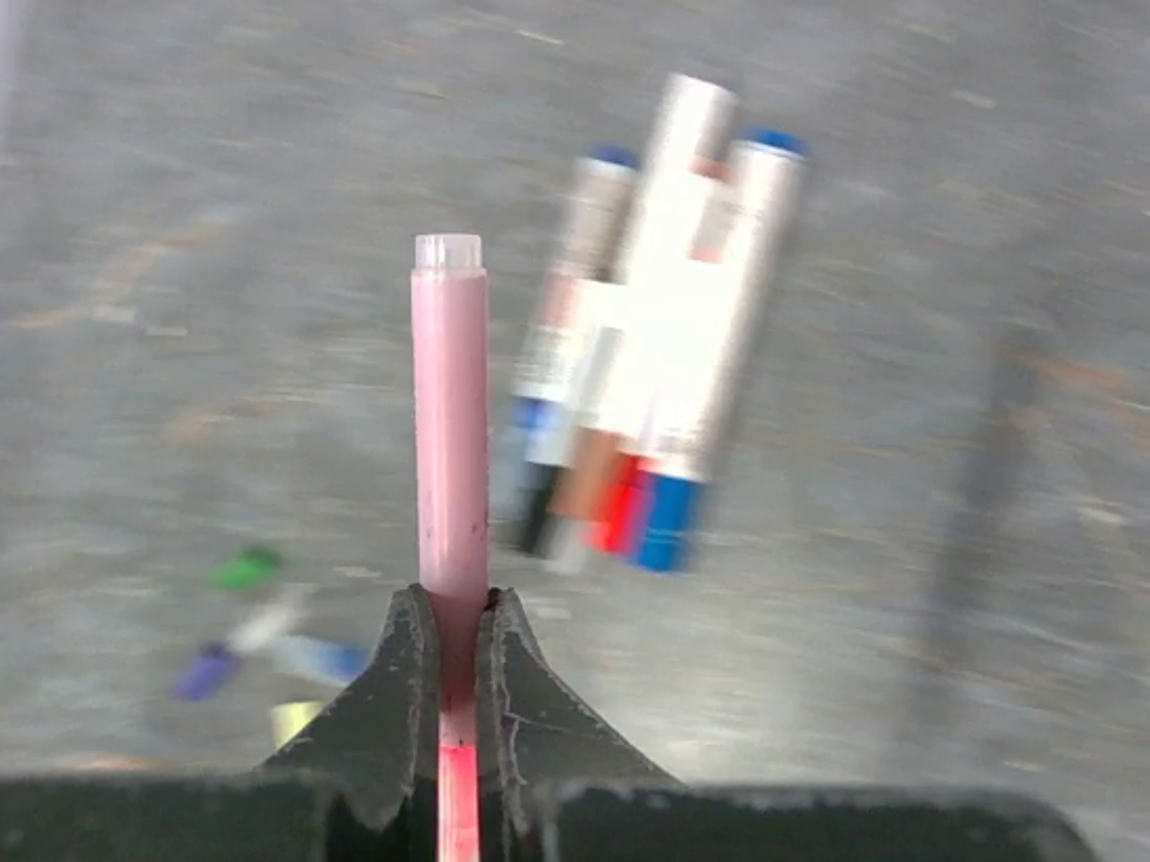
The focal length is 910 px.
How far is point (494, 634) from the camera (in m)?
0.121
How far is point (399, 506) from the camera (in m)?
0.370
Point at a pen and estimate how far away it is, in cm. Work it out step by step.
Pixel: (764, 156)
Endpoints: (637, 563), (772, 133)
Apparent span = sqrt((772 - 637)^2 + (563 - 133)^2) = 451 px
Physical span ≈ 14.4 cm
Depth = focal length * physical span / apparent span = 910 * 14.4 / 451 = 29.1 cm
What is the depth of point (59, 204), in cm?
53.9
